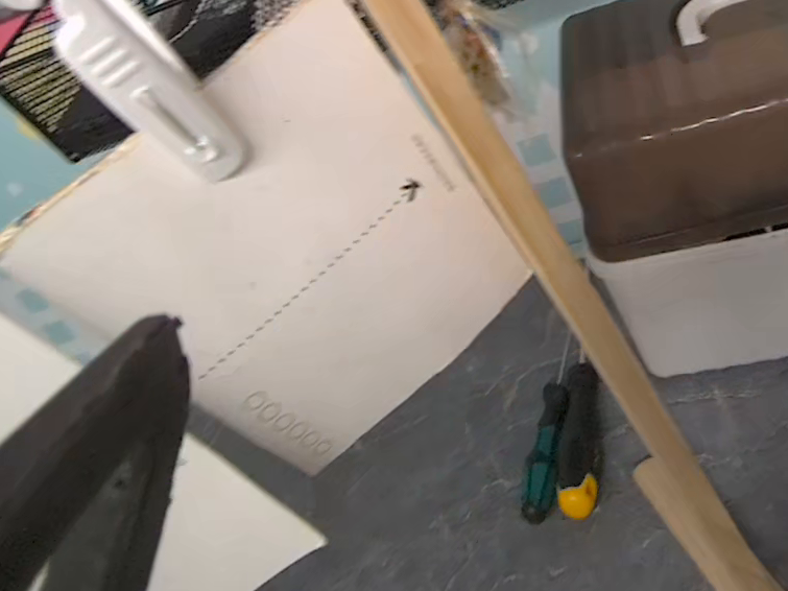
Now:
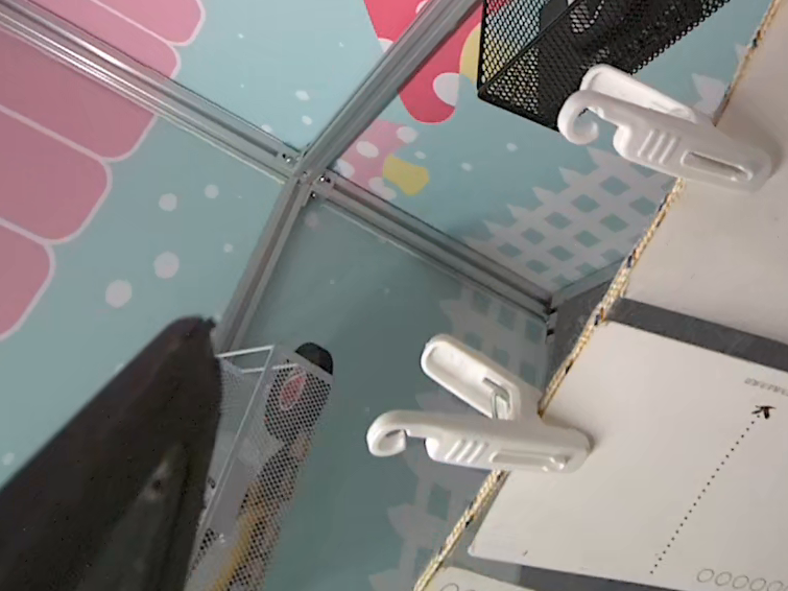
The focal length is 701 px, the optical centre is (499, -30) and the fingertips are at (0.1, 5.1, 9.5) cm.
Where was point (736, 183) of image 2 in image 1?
[192, 159]
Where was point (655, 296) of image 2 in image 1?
[44, 278]
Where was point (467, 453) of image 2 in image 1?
out of view
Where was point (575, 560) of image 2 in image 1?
out of view
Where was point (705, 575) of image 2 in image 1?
out of view
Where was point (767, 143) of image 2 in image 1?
[244, 134]
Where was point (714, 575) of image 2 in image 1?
out of view
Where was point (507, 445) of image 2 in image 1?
out of view
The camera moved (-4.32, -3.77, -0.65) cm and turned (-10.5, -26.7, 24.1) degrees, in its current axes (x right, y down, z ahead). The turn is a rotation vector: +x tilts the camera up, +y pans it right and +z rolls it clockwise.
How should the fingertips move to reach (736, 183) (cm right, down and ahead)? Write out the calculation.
In image 1: (192, 159)
Lens distortion: small
With the camera's turn undone = (192, 159) rotated by (10.5, 26.7, -24.1) degrees = (599, 53)
Parallax in x = 599 - 736 = -137 px
Pixels from centre = 599 - 499 = 100 px
Depth = (focal length * move right - pixels from centre * move ahead) / parallax = (701 * (-4.32) - 100 * (-0.65)) / (-137) = (-3028.32 - (-65)) / (-137) = -2963.32 / (-137) = 21.6 cm
Right of the camera: about 7.3 cm
Down from the camera: about 6.1 cm
Offset = (right, down, depth) - fingertips = (7.3, 6.1, 21.6) - (0.1, 5.1, 9.5) = (7.2, 1.0, 12.1) cm
Between the fingers? no
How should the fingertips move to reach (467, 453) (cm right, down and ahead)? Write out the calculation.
In image 1: out of view, so can't triangulate
Depth: about 19.9 cm
Right of the camera: about -0.9 cm
Down from the camera: about 12.8 cm
Offset = (right, down, depth) - fingertips = (-0.9, 12.8, 19.9) - (0.1, 5.1, 9.5) = (-1.0, 7.7, 10.4) cm
Between the fingers? no
